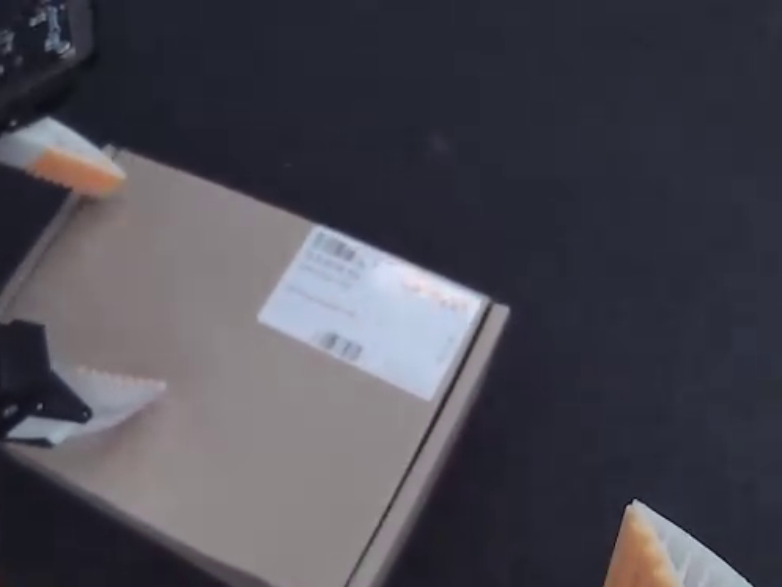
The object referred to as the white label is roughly 7.1 centimeters long.
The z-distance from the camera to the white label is 31.1 centimeters.
